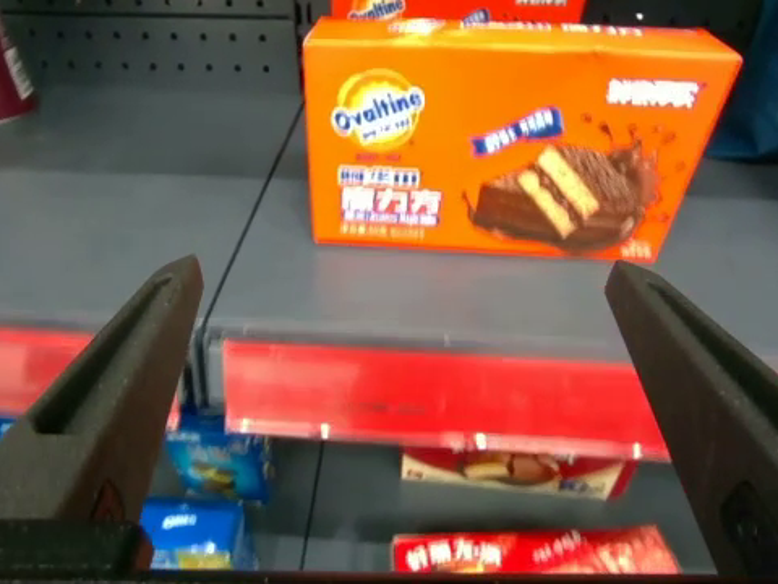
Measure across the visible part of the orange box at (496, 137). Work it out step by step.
Actual size ≈ 18.8 cm
Opposite edges: (307, 127), (702, 148)
Size in pixels = sqrt((702 - 307)^2 + (148 - 127)^2) = 396 px
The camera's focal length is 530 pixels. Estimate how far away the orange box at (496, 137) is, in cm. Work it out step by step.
Distance = focal length * actual size / size in pixels = 530 * 18.8 / 396 = 25.2 cm
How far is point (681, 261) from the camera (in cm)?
29.1
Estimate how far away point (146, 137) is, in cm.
39.5
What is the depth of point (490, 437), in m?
0.248
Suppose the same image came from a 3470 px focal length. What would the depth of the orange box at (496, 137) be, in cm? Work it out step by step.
Distance = focal length * actual size / size in pixels = 3470 * 18.8 / 396 = 164.7 cm
